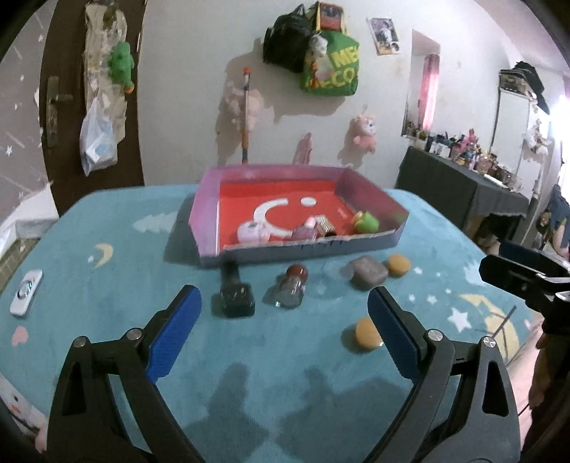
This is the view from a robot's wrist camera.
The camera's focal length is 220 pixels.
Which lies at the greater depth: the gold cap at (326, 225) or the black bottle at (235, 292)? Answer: Between the gold cap at (326, 225) and the black bottle at (235, 292), the greater distance from the camera belongs to the gold cap.
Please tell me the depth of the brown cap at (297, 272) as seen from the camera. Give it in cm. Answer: The brown cap at (297, 272) is at a depth of 25.1 centimeters.
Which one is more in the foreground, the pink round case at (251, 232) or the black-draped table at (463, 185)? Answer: Depth-wise, of the pink round case at (251, 232) and the black-draped table at (463, 185), the nearer is the pink round case.
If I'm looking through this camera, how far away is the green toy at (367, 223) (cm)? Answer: The green toy at (367, 223) is at a depth of 34.4 centimeters.
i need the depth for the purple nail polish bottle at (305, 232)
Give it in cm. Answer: The purple nail polish bottle at (305, 232) lies at roughly 32.1 centimeters from the camera.
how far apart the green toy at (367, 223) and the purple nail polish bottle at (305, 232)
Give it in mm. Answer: Going straight from the green toy at (367, 223) to the purple nail polish bottle at (305, 232) covers 110 millimeters.
